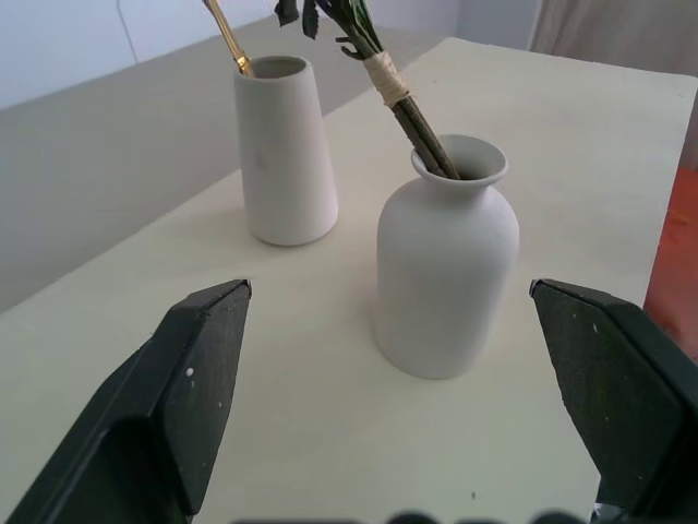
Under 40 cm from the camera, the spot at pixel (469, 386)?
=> yep
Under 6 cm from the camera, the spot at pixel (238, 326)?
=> nope
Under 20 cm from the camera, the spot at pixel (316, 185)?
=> nope
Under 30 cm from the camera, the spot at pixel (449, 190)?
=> yep
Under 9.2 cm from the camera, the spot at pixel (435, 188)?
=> nope
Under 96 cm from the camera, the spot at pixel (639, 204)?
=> yep
